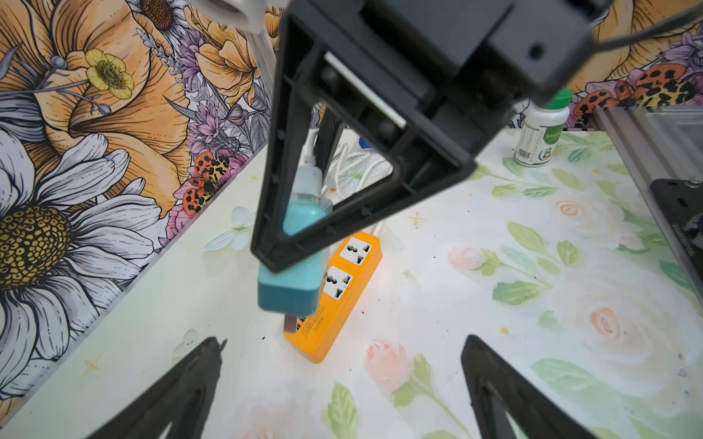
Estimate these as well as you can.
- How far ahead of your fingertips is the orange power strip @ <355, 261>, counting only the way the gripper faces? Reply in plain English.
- Moving straight along its axis, the tool tip reaches the level of the orange power strip @ <355, 261> after 0.201 meters.
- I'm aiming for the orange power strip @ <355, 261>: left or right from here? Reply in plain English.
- The orange power strip @ <355, 261> lies to the gripper's right.
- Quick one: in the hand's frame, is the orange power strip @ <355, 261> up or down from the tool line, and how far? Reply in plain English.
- For the arm to point straight at the orange power strip @ <355, 261>, its up/down shift in the gripper's frame is 0.113 meters down.
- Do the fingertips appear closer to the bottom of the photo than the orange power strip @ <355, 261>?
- Yes.
